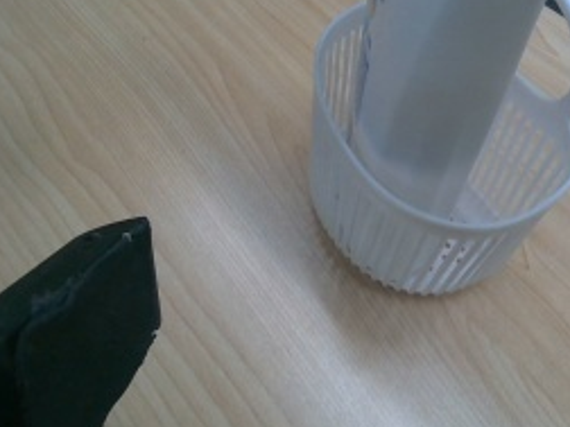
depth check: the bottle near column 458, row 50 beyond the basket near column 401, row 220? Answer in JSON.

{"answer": false}

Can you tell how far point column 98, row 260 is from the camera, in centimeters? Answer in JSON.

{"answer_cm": 7.6}

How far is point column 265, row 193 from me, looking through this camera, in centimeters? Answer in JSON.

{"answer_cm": 29.4}

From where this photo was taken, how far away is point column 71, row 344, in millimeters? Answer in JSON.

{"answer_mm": 69}

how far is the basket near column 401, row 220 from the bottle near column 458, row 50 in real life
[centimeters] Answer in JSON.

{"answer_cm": 7.1}

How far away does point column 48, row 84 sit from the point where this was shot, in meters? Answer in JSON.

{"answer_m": 0.348}

